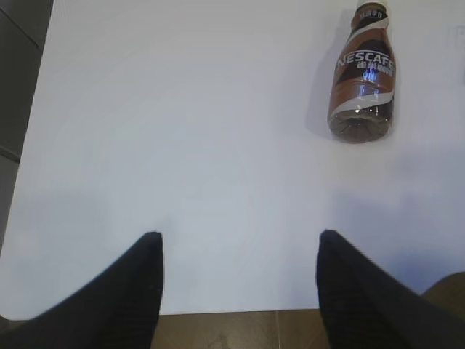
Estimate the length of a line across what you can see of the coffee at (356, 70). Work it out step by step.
Physical size ≈ 5.6 cm
Edges: (335, 69), (396, 74)
Apparent size = √((396 − 335)² + (74 − 69)²) = 61 px
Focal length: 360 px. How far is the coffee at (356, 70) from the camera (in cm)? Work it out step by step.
Depth = focal length × physical size ÷ apparent size = 360 × 5.6 ÷ 61 = 33.0 cm
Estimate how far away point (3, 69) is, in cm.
47.3
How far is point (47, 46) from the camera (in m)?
0.492
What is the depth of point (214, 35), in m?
0.450
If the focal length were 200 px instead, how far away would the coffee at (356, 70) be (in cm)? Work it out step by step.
Depth = focal length × physical size ÷ apparent size = 200 × 5.6 ÷ 61 = 18.4 cm
